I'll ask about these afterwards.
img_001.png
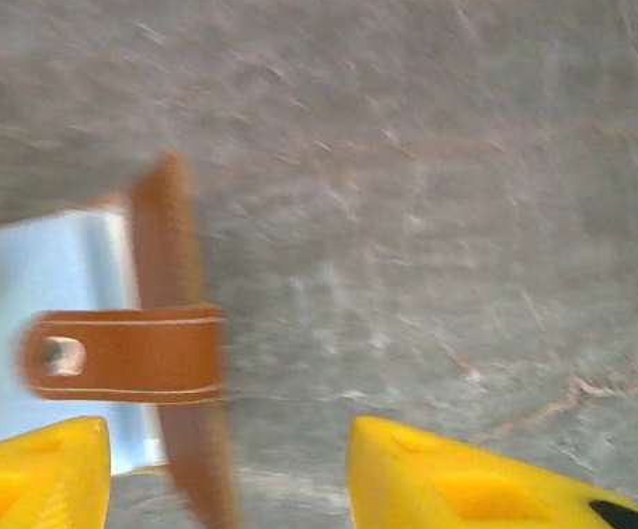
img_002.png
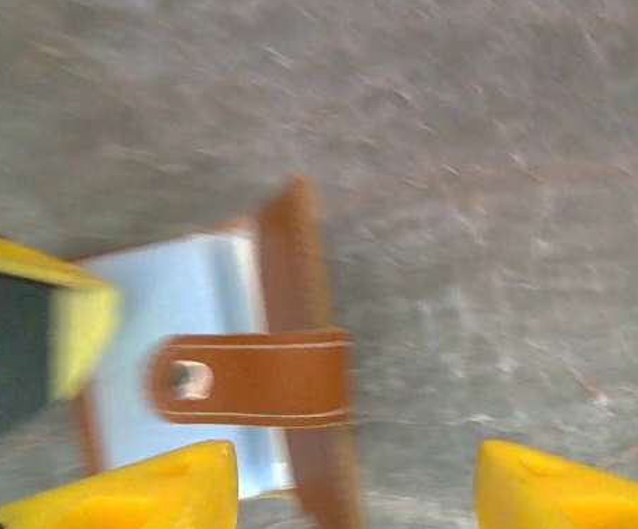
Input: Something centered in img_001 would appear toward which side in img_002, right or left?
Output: Right
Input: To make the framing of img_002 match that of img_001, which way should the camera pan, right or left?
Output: Right
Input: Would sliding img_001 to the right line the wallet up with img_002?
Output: Yes
